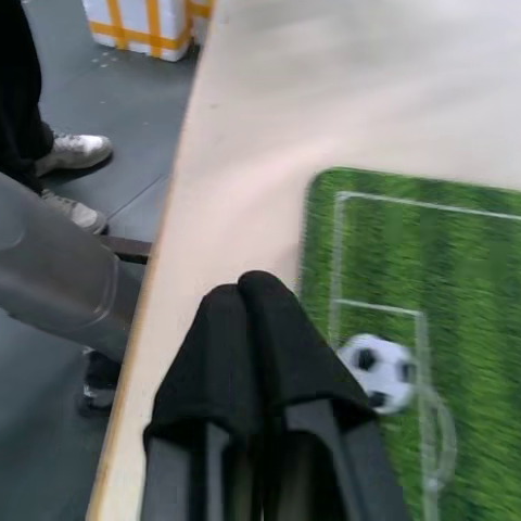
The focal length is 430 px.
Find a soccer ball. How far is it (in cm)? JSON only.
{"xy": [382, 366], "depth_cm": 13.2}
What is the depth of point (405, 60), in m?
0.21
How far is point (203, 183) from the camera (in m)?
0.17
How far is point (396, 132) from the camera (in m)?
0.19
